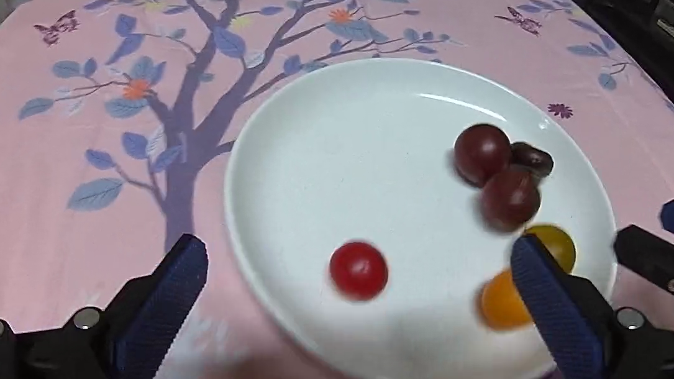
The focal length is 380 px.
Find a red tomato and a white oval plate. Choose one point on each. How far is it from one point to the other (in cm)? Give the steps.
Red tomato: pixel (358, 269), depth: about 18.1 cm
White oval plate: pixel (348, 155), depth: about 26.9 cm
Difference in the image plane: about 5.3 cm
Depth difference = 26.9 - 18.1 = 8.8 cm
Distance = sqrt(difference in the image plane^2 + depth difference^2) = sqrt(5.3^2 + 8.8^2) = 10.3 cm
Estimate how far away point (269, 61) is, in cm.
34.7
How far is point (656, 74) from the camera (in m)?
0.830
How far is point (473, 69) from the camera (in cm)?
38.1
